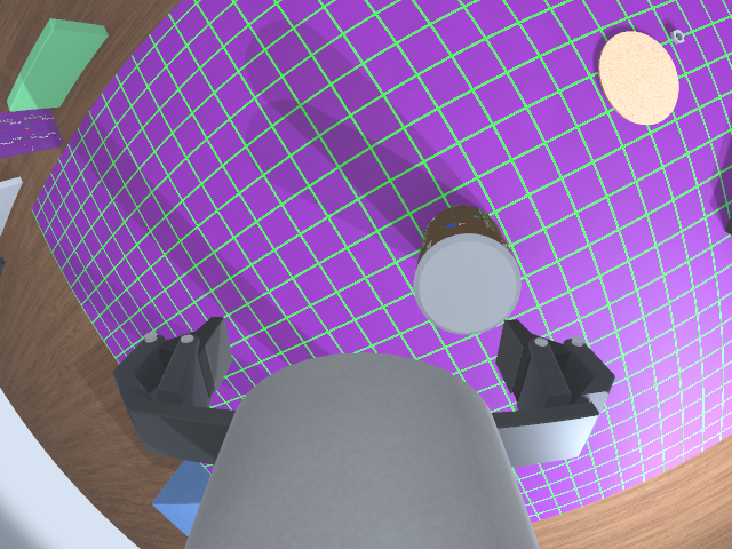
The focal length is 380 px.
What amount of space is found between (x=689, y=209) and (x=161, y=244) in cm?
59.5

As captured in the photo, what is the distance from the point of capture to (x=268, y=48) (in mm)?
311

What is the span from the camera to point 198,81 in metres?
0.336

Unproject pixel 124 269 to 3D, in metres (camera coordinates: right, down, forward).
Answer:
(-0.336, -0.007, 0.448)

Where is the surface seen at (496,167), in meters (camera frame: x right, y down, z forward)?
(0.117, -0.095, 0.312)

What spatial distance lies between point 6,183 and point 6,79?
582mm

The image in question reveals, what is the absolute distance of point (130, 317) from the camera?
478 mm

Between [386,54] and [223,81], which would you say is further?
[223,81]

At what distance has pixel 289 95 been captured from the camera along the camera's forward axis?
1.068 feet

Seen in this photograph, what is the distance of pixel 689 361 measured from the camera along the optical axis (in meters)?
0.328

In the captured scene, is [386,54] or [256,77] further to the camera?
[256,77]

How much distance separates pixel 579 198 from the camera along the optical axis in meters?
0.304

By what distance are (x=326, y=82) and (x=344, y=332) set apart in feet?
0.840

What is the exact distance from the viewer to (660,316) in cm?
32.1

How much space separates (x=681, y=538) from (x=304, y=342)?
2591 mm

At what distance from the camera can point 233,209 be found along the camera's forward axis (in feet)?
1.248

